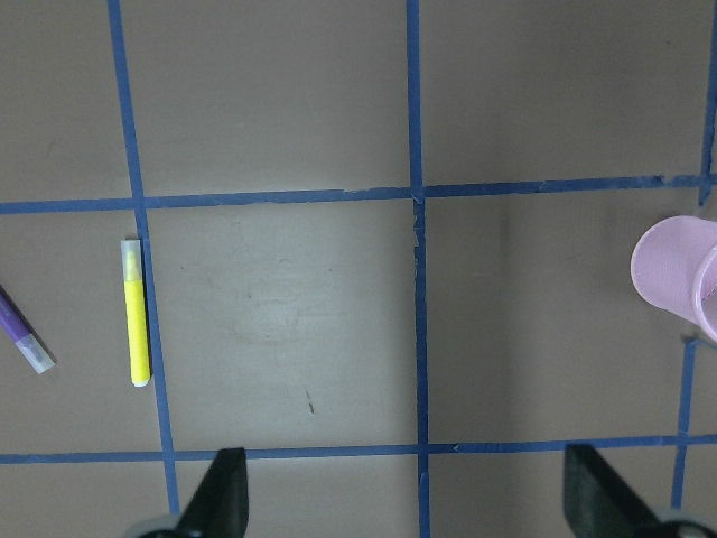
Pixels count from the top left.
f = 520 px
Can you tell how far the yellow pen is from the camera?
0.459 m.
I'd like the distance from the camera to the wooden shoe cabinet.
I can't tell, because I don't see any wooden shoe cabinet.
